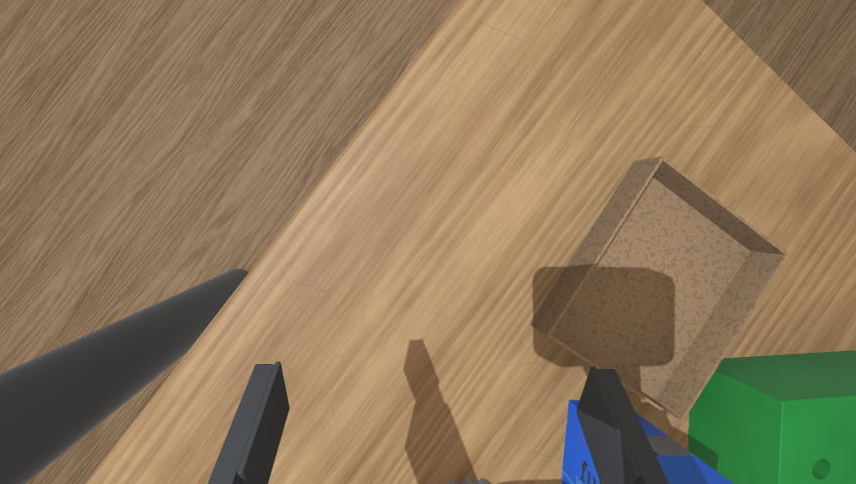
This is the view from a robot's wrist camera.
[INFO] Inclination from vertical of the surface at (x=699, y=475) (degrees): 0
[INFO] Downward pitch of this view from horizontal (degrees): 81
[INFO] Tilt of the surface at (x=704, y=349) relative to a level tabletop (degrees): 90
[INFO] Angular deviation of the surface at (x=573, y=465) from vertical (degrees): 0
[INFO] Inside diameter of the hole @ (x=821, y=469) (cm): 1.1
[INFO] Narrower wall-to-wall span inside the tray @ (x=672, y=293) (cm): 9.3
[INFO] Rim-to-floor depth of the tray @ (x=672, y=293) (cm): 2.3
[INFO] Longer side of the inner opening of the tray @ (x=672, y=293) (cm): 11.0
